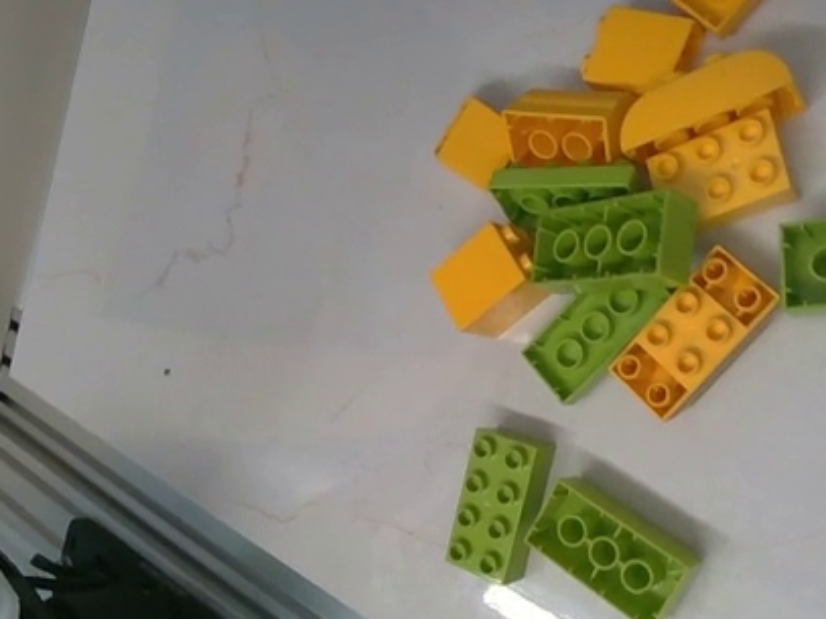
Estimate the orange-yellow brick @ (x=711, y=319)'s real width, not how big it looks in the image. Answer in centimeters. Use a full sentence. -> Side to side, the width of the orange-yellow brick @ (x=711, y=319) is about 3.2 centimeters.
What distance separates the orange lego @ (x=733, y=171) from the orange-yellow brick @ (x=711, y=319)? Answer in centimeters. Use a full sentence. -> The orange-yellow brick @ (x=711, y=319) lies at a distance from the orange lego @ (x=733, y=171) of about 5.6 centimeters.
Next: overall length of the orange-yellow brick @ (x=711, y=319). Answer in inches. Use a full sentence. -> The longest measurement of the orange-yellow brick @ (x=711, y=319) is around 2.5 inches.
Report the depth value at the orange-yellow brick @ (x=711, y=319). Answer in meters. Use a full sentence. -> Measured from the camera, the orange-yellow brick @ (x=711, y=319) is 0.297 meters away.
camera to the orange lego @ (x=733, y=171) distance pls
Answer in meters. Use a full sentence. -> The distance from the camera to the orange lego @ (x=733, y=171) is 0.296 meters.
